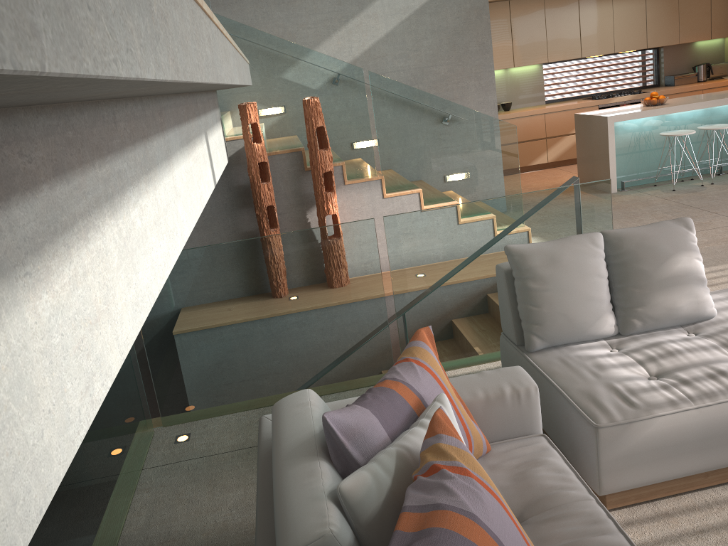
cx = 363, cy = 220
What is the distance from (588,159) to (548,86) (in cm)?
252

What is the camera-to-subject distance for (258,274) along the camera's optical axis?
3391mm

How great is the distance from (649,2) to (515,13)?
2.08 metres

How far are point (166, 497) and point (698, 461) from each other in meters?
2.25

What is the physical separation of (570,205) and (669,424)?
59.7 inches

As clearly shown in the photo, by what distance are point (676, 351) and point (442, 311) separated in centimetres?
126

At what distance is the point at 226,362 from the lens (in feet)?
11.4

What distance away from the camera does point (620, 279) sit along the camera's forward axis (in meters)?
2.96

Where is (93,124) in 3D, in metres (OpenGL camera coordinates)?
(-0.63, 0.22, -1.47)

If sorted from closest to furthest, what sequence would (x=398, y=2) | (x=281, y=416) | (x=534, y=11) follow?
(x=281, y=416) → (x=398, y=2) → (x=534, y=11)

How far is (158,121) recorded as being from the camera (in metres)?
2.31

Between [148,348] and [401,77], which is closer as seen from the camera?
[148,348]

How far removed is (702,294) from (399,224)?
4.98 feet

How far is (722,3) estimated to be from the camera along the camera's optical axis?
946cm

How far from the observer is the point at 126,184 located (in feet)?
5.54

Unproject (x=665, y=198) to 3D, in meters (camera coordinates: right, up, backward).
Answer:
(3.26, 0.23, -6.80)

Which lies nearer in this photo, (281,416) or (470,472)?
(470,472)

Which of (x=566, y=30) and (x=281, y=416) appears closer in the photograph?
(x=281, y=416)

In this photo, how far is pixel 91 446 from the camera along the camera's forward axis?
2.50 m

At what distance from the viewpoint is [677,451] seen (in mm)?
2338

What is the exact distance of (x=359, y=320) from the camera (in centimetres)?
353

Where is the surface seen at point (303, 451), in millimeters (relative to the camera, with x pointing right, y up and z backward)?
(-168, -639, -1740)

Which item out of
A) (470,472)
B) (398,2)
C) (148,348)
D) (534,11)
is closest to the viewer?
(470,472)
